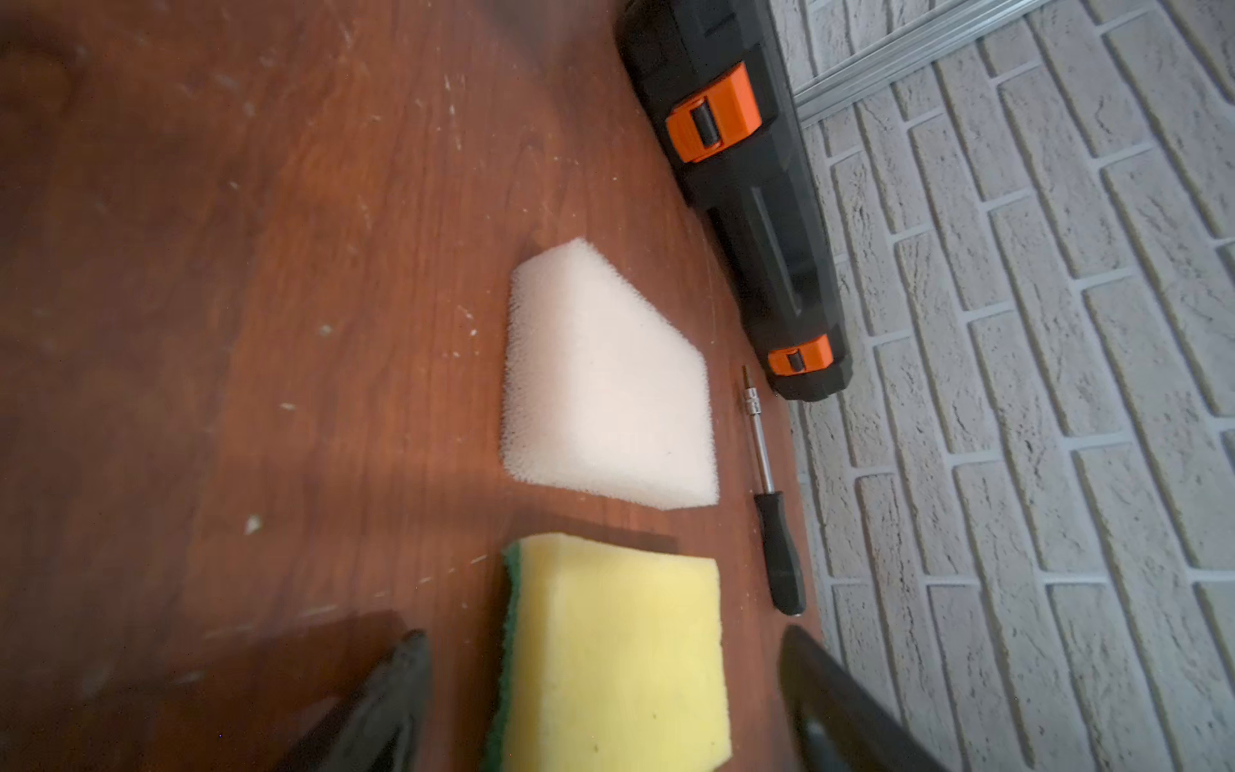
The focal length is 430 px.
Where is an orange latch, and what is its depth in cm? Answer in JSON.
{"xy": [718, 116], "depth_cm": 27.5}
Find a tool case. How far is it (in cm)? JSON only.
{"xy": [701, 49], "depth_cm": 25.2}
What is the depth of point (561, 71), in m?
0.21
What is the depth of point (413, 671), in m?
0.08
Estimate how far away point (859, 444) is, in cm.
51.4
